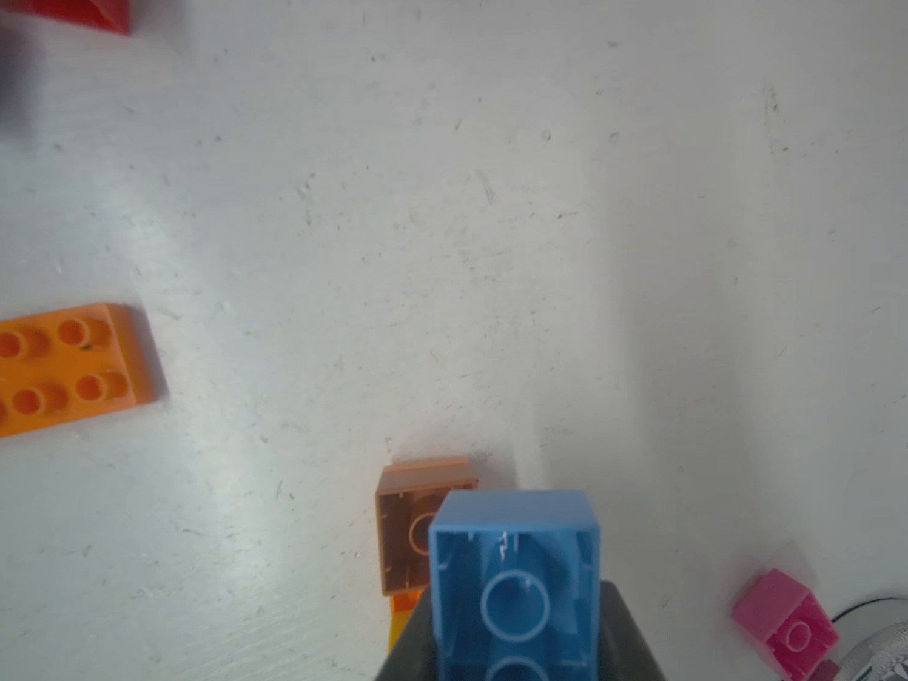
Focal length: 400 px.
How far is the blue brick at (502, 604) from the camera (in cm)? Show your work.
Actual span ≈ 3.0 cm
Edges: (433, 604), (598, 604)
Apparent span = 598 − 433 = 165 px
Depth = focal length × actual span ÷ apparent span = 400 × 3.0 ÷ 165 = 7.3 cm
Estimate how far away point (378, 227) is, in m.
0.157
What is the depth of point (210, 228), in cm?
14.4
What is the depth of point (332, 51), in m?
0.150
